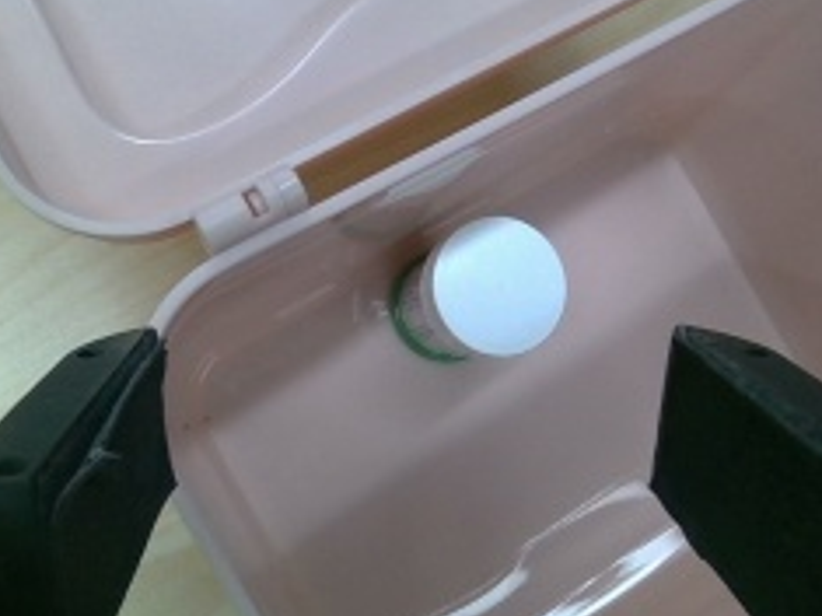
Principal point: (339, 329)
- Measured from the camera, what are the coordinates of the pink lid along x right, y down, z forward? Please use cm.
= (-3.7, -6.3, 16.9)
